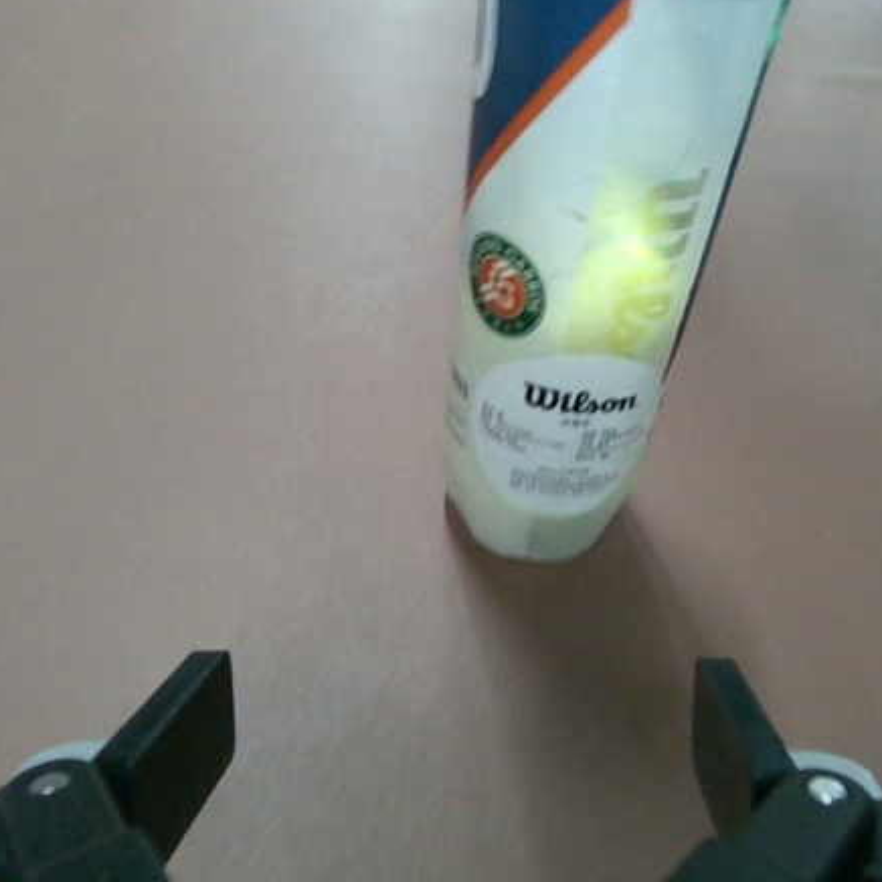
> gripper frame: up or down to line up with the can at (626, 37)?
up
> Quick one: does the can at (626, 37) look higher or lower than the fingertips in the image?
higher
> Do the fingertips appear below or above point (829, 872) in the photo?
above
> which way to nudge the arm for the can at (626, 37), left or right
right
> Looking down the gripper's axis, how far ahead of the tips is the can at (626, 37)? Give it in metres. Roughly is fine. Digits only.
0.01
